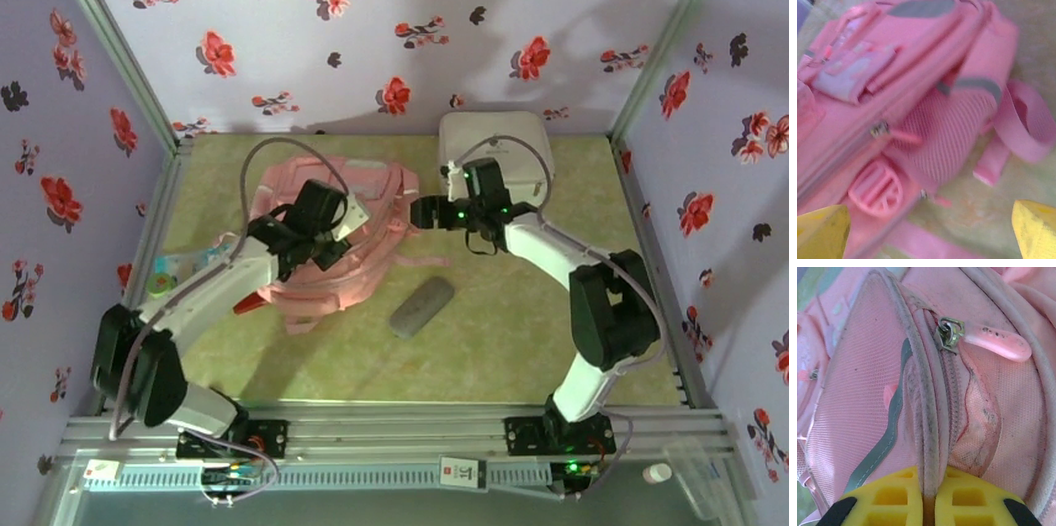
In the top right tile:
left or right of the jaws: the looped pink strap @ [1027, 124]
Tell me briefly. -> Right, no doubt.
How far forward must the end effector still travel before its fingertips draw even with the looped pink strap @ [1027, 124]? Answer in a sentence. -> It's 103 mm.
